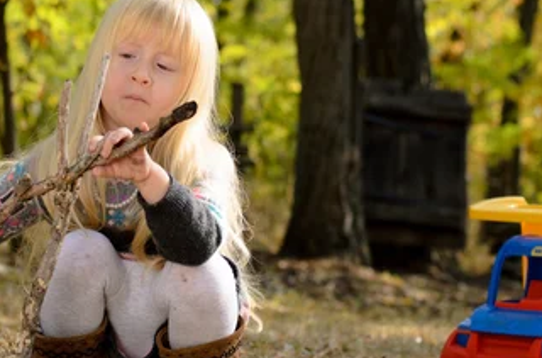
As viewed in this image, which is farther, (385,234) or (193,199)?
(385,234)

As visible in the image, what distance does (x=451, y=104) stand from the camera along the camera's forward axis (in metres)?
8.57

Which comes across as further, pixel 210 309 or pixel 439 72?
pixel 439 72

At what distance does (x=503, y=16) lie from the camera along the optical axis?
1597 cm

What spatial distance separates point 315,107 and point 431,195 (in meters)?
1.45

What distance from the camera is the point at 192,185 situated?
2707 millimetres

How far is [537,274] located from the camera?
361cm

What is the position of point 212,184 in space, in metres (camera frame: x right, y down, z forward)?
(-0.14, 0.01, 2.72)

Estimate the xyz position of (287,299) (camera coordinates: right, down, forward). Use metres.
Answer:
(0.09, 0.66, 6.31)

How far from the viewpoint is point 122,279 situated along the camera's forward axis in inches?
105

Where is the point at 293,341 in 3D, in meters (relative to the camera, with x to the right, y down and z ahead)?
(0.09, 0.64, 4.49)

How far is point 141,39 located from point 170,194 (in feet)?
1.79

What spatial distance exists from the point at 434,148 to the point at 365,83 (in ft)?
2.43

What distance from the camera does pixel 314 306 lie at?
6229 millimetres

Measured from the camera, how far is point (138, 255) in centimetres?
267

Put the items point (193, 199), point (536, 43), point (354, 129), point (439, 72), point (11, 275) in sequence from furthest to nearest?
point (536, 43)
point (439, 72)
point (354, 129)
point (11, 275)
point (193, 199)

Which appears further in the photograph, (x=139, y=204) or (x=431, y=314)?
(x=431, y=314)

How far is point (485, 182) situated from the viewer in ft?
49.9

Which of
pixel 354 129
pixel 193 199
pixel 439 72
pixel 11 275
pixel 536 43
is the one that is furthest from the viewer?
pixel 536 43

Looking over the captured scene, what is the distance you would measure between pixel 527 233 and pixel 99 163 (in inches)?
69.7

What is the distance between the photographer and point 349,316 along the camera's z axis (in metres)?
5.91

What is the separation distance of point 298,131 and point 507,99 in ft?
19.5

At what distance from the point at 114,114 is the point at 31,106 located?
17.9ft
